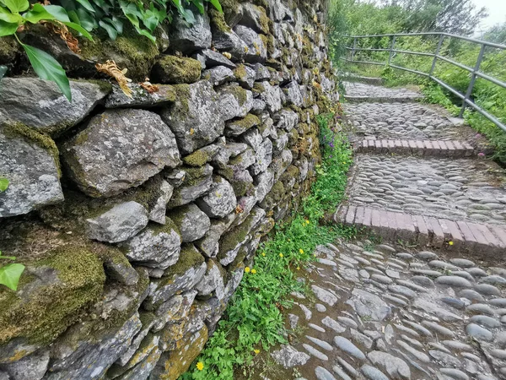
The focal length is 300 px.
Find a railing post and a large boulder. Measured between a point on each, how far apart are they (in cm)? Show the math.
Railing post: at (472, 80), depth ≈ 354.0 cm
Large boulder: at (120, 151), depth ≈ 107.8 cm
Difference across the image ≈ 329.8 cm
Depth difference = 354.0 - 107.8 = 246.2 cm
Total distance = √(difference across the image² + depth difference²) = √(329.8² + 246.2²) = 411.6 cm
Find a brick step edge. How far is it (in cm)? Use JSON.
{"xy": [416, 147], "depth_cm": 355.8}
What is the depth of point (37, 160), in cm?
92.2
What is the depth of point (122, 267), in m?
1.08
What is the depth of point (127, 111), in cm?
111.4
